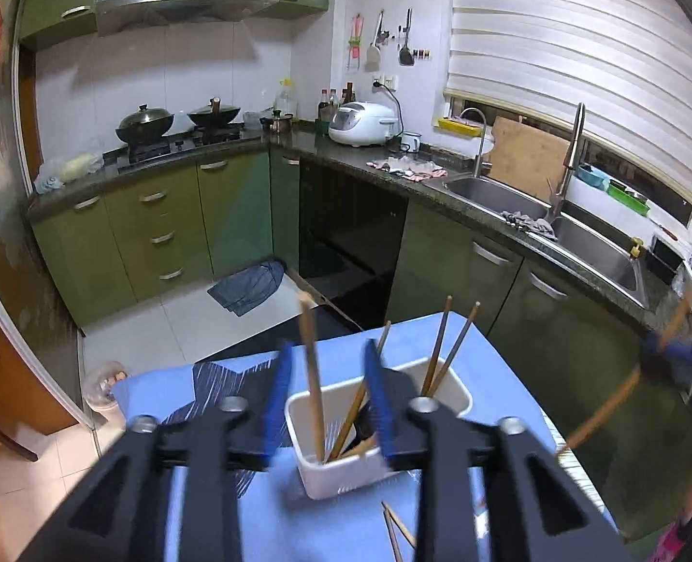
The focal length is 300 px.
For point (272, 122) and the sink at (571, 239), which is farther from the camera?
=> point (272, 122)
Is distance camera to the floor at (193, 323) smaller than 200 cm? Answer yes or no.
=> yes
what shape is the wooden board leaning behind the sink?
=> it's roughly rectangular.
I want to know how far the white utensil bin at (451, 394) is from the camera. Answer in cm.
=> 23.7 cm
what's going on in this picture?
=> a robot's black grippers are over a blue-covered table with a white bin of wooden sticks on it, in a kitchen with green cabinets and dark counters.
